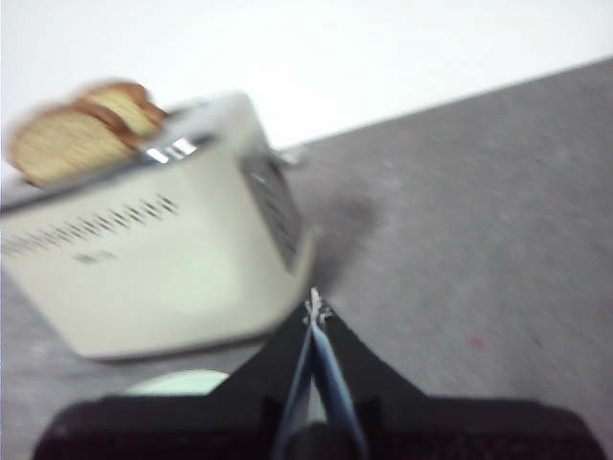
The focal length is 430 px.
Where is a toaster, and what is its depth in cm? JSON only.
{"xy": [175, 249], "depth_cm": 32.4}
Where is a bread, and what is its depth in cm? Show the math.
Location: (73, 139)
Opposite edges: (9, 159), (124, 122)
Size in pixels = √((124 − 9)² + (159 − 122)²) = 121 px
Actual size ≈ 9.3 cm
Distance = focal length × actual size / size in pixels = 430 × 9.3 / 121 = 33.0 cm
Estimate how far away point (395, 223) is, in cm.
48.4
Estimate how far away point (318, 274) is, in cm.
44.8
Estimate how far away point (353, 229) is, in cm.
50.5
